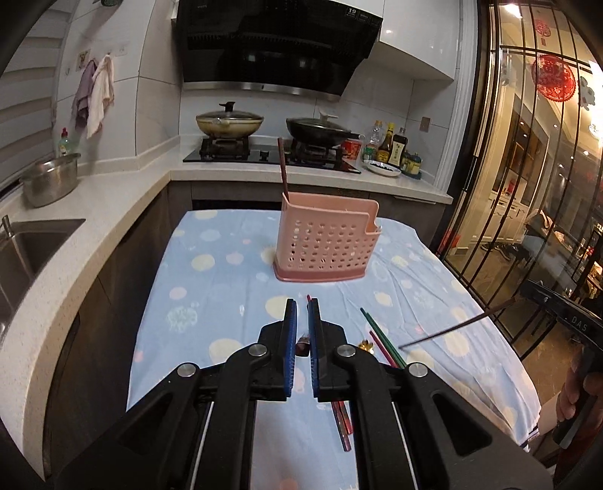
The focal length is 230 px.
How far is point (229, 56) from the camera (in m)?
0.820
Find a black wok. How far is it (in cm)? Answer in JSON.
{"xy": [320, 127], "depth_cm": 91.6}
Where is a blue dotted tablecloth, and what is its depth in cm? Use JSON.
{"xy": [211, 286], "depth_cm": 36.6}
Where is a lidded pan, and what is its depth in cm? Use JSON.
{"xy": [228, 123], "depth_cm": 82.1}
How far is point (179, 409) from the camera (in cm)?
4.7
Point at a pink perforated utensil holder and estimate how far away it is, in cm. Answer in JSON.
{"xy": [328, 241], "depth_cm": 38.7}
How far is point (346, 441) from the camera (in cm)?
18.9
